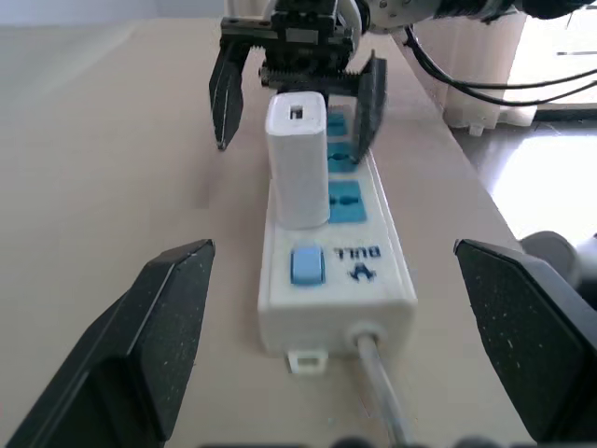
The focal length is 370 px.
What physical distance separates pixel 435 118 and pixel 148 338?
30.4 centimetres

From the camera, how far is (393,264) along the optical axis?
139mm

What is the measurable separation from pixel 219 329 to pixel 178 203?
0.101 m

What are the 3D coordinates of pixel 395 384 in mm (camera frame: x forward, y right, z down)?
(142, 37, 62)

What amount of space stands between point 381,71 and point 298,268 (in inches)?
5.34

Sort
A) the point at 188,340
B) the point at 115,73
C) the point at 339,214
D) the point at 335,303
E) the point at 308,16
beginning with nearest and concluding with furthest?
the point at 188,340 < the point at 335,303 < the point at 339,214 < the point at 308,16 < the point at 115,73

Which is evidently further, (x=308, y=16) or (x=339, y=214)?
(x=308, y=16)

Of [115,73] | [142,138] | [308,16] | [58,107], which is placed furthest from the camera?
[115,73]

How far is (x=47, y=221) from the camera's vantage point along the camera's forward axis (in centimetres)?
22.4

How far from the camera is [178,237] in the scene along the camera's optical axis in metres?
0.207

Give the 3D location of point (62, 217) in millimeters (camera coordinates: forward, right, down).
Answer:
(226, -147, -5)

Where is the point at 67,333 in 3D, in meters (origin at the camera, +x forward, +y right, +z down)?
(0.163, -0.103, 0.049)

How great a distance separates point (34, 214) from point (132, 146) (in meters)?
0.089

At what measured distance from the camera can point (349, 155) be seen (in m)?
0.197

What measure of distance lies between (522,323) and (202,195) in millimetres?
199

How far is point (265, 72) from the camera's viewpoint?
0.733 ft

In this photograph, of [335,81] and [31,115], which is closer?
[335,81]

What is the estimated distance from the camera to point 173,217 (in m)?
0.221

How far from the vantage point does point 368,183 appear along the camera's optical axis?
7.05 inches

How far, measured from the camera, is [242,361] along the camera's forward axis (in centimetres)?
15.0

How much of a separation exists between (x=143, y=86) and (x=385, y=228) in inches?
13.67

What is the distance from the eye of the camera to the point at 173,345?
7.3 cm

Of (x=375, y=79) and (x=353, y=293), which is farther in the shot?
(x=375, y=79)
